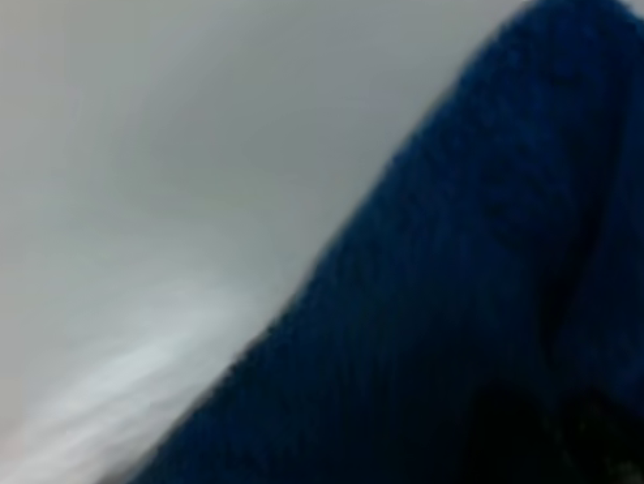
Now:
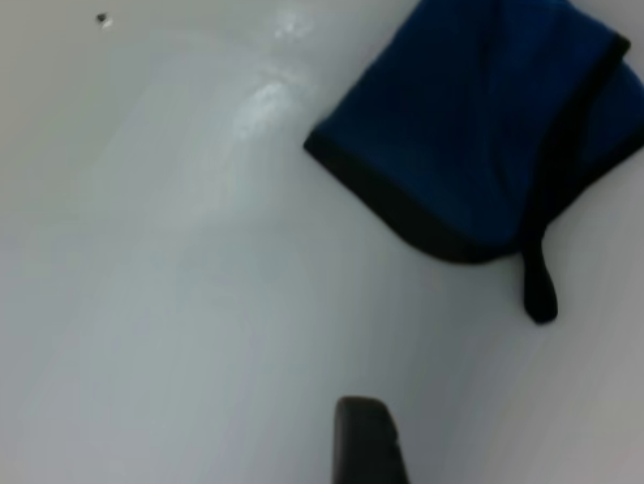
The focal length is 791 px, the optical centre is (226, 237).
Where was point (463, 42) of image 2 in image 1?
out of view
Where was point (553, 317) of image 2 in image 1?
out of view
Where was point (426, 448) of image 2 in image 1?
out of view
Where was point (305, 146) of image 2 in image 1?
out of view
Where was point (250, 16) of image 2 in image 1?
out of view
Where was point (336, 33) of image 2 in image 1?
out of view
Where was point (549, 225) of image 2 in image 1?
out of view
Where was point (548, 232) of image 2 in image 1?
out of view
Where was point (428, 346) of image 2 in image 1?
out of view
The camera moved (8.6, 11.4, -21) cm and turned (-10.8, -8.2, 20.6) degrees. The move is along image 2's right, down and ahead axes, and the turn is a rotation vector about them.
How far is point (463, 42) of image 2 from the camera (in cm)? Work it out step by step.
Match in image 1: out of view, so can't triangulate
Depth by eye ≈ 32.2 cm
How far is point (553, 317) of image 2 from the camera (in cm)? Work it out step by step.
Match in image 1: out of view, so can't triangulate
Depth by eye ≈ 36.2 cm
